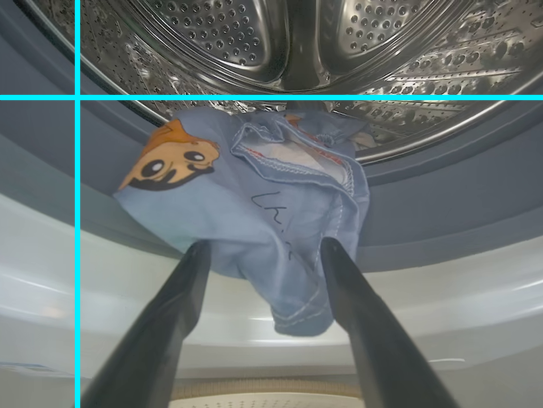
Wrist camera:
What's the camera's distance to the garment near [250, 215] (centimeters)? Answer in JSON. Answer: {"value_cm": 10.2}
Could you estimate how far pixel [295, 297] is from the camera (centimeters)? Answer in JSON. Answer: {"value_cm": 10.1}
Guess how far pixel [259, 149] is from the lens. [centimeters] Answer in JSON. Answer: {"value_cm": 15.4}
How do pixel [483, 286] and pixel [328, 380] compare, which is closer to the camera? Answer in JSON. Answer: {"value": "pixel [483, 286]"}
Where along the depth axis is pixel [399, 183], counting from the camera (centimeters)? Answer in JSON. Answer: {"value_cm": 17.3}
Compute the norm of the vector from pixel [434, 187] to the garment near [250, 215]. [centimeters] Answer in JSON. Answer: {"value_cm": 12.0}
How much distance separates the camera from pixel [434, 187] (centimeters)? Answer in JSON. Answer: {"value_cm": 16.1}
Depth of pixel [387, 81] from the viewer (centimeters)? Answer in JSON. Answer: {"value_cm": 41.7}
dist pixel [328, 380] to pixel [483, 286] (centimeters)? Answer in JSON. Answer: {"value_cm": 17.5}
